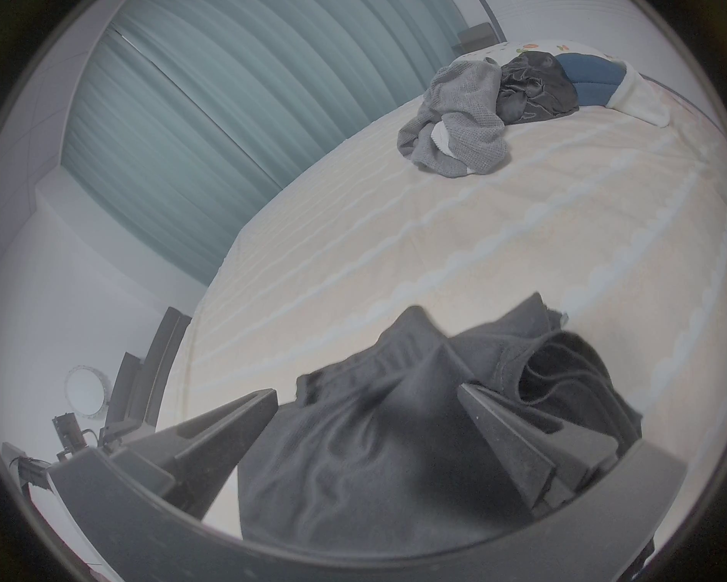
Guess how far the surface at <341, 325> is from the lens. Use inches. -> 7.8 in.
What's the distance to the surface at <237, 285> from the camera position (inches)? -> The camera is 20.2 in from the surface at <237, 285>.
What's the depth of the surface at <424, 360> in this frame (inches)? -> 4.7 in, roughly.
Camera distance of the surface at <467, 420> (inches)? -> 3.4 in, roughly.
